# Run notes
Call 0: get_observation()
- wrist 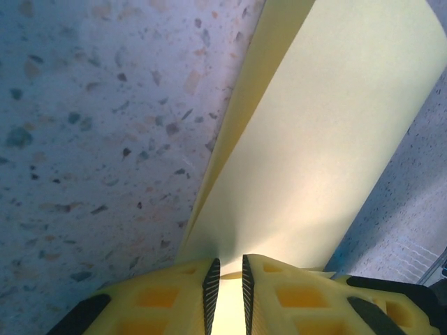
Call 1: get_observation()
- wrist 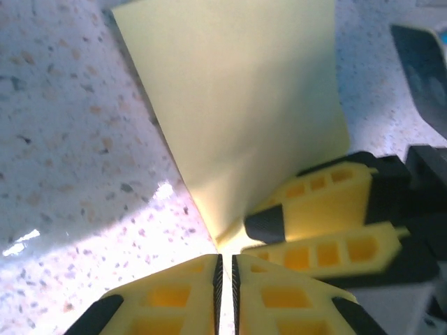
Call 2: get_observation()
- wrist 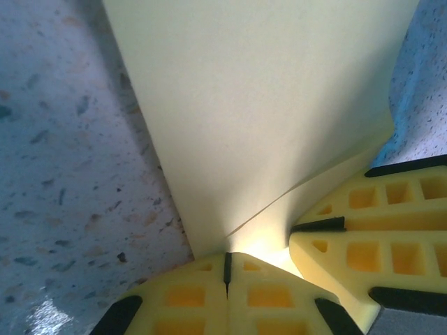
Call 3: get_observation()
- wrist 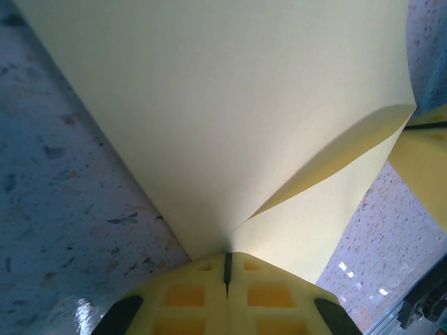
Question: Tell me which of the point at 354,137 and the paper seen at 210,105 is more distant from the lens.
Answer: The point at 354,137

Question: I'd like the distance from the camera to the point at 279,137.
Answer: About 0.081 m

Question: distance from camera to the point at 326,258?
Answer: About 0.136 m

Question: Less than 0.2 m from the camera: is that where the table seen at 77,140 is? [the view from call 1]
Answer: Yes

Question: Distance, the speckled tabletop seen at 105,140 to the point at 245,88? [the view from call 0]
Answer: About 0.038 m

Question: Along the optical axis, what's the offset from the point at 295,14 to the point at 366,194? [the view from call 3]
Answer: About 0.065 m

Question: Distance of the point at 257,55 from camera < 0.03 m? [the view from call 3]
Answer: No

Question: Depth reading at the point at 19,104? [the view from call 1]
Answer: About 0.073 m

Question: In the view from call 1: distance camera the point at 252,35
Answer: About 0.106 m

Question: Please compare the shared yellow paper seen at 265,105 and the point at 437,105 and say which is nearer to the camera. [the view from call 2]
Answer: The shared yellow paper seen at 265,105

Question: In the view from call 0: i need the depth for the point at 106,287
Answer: About 0.067 m

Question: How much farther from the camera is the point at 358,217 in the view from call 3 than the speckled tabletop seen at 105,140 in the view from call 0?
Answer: 0.081 m

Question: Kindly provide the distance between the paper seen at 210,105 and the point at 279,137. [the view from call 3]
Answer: About 0.026 m

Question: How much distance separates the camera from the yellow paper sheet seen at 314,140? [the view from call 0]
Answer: About 0.102 m

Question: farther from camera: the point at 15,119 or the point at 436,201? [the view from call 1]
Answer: The point at 436,201

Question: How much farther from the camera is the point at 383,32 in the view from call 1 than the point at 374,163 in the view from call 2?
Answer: 0.024 m

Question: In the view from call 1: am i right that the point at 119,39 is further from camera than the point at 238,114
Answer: No

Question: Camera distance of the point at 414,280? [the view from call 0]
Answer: About 0.404 m

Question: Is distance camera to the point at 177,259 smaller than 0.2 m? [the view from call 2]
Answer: Yes

